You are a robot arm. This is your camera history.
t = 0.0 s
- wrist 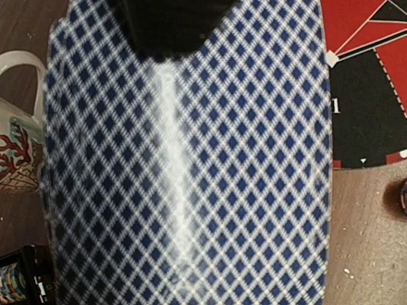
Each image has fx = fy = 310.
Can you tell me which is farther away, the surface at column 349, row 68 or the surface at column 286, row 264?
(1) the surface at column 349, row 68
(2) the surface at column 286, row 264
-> 1
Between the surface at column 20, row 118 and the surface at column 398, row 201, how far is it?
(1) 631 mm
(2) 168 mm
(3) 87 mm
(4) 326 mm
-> 4
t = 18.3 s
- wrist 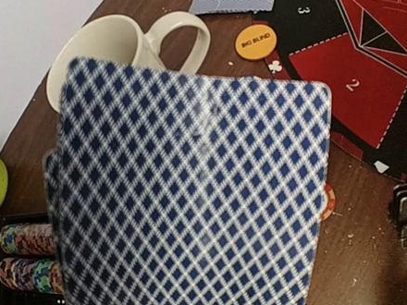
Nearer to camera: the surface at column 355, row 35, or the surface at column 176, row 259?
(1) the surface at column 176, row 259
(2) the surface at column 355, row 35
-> 1
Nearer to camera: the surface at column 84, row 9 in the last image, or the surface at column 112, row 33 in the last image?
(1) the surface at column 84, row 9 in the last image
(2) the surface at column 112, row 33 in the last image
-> 2
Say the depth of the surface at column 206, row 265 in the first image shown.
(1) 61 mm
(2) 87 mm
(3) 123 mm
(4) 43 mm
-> 1
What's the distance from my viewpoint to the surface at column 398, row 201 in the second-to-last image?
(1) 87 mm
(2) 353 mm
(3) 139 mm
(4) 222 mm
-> 4
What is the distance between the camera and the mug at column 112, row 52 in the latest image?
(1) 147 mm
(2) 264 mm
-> 2
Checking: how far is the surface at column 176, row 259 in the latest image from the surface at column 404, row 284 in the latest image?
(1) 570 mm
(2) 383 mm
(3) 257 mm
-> 3
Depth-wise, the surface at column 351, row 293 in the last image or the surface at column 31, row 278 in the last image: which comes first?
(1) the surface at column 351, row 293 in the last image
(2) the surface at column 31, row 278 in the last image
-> 1
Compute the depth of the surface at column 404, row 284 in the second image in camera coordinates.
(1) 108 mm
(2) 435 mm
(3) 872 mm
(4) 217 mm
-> 4
